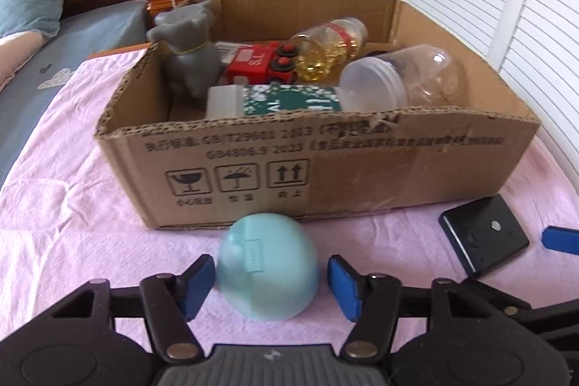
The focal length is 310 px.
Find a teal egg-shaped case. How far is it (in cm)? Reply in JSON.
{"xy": [267, 266], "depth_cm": 13.1}
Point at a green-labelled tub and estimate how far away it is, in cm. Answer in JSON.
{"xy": [276, 101], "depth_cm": 16.4}
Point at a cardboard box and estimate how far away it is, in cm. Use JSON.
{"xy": [357, 168], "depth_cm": 14.6}
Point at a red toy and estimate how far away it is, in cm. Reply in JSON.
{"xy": [263, 64], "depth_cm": 20.9}
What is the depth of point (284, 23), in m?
0.309
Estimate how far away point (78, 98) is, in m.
0.271
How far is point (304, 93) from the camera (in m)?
0.168
